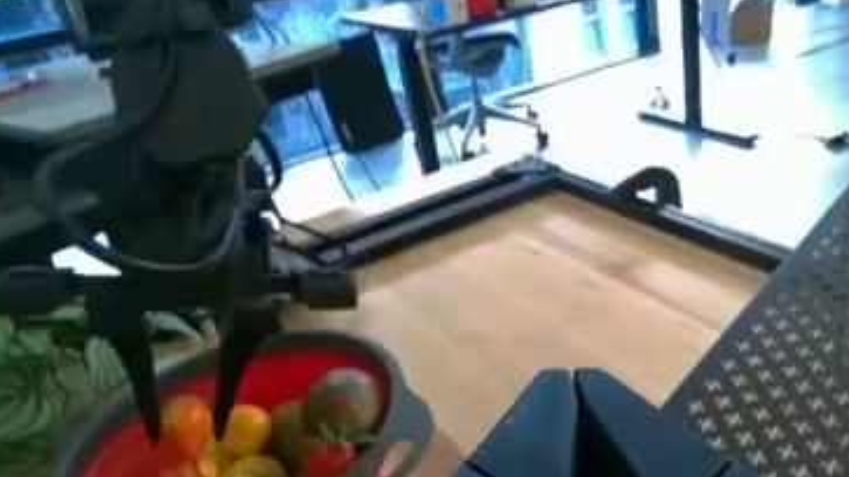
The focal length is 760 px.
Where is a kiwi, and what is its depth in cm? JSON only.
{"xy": [342, 403], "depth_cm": 43.5}
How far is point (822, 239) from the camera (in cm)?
41.8
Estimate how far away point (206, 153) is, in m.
0.340
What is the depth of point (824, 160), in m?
3.003
